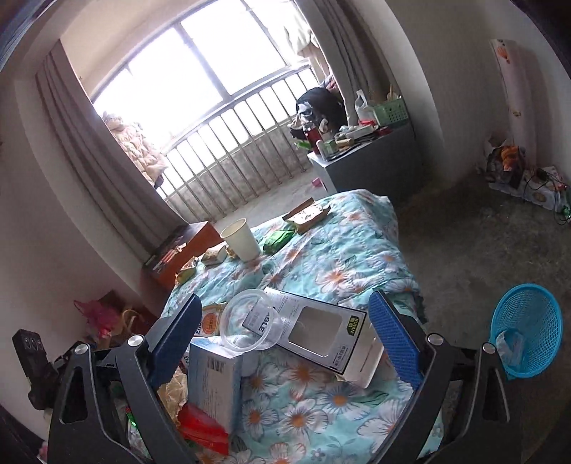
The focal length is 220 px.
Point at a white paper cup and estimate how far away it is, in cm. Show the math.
Location: (238, 236)
Edge pixels: (231, 224), (249, 260)
Size in pixels = √((249 - 231)² + (260 - 224)²) = 40 px
Physical size ≈ 9.6 cm
Distance = focal length × physical size / size in pixels = 220 × 9.6 / 40 = 52.8 cm
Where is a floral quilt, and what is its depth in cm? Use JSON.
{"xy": [300, 416], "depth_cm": 20.2}
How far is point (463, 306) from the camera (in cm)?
55.6
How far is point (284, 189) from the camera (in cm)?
224.3
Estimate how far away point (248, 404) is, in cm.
24.5
